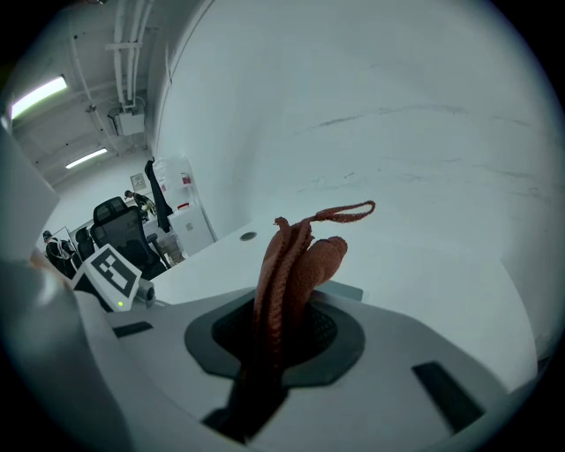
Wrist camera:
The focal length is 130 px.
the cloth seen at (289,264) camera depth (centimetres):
7.9
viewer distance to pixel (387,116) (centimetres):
18.9
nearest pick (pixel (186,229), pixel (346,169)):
pixel (346,169)
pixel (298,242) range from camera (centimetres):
8.9
